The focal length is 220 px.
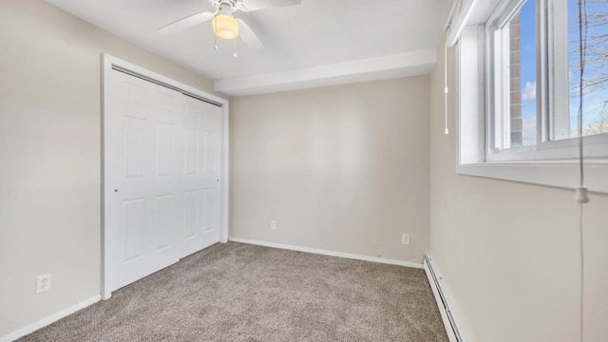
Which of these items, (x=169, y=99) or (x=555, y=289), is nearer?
(x=555, y=289)

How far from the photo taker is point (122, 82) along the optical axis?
6.76 ft

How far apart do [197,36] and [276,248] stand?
2.58 meters

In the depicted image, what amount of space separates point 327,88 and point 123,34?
83.2 inches

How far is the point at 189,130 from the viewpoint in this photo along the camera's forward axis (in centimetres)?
279

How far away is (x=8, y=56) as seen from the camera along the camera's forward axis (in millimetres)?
1434

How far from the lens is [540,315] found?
26.6 inches

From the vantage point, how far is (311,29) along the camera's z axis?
1912 mm

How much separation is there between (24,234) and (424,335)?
2.77 meters

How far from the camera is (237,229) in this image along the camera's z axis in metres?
3.34

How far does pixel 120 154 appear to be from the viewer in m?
2.04

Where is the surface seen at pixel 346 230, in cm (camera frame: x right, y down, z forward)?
(53, 74, 280)

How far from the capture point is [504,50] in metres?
1.21

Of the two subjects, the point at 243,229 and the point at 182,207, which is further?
the point at 243,229

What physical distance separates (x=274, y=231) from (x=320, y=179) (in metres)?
1.00

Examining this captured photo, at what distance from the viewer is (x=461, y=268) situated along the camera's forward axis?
140 cm

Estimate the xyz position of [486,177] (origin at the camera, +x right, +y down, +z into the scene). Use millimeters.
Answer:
(850, 29, 1039)

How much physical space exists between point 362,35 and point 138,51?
2.16 metres

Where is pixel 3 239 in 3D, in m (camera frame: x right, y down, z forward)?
(-1.89, 0.43, 1.41)

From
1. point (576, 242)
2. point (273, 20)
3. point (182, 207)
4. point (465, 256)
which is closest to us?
point (576, 242)

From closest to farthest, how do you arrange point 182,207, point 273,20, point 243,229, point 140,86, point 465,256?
point 465,256 → point 273,20 → point 140,86 → point 182,207 → point 243,229

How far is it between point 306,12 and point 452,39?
103 cm
